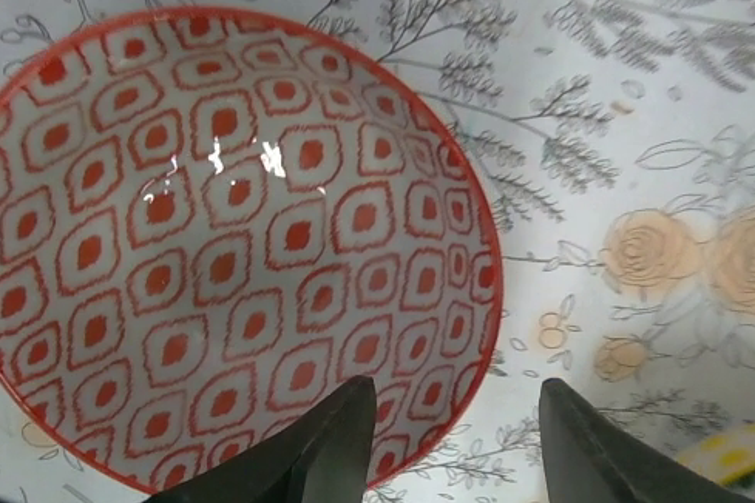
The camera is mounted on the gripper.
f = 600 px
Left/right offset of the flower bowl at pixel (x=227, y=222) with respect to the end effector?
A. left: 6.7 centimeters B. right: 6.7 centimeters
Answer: A
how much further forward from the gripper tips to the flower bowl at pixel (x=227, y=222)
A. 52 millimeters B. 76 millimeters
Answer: A
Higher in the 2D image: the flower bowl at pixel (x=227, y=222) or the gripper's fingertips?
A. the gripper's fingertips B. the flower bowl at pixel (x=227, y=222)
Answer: B
